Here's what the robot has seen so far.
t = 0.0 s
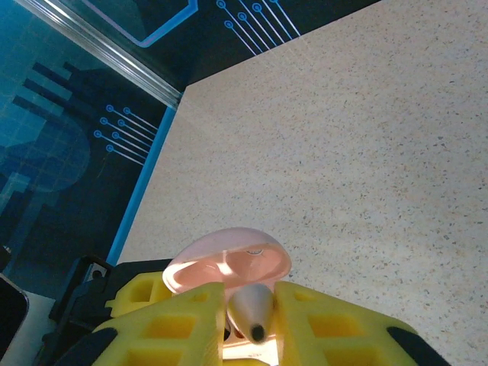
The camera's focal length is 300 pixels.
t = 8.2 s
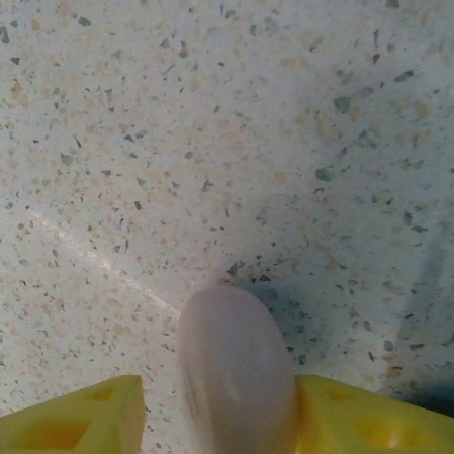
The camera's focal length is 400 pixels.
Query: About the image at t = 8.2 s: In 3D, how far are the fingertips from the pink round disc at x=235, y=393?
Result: 18 millimetres
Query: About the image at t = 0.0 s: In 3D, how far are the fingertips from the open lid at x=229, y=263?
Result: 17 millimetres
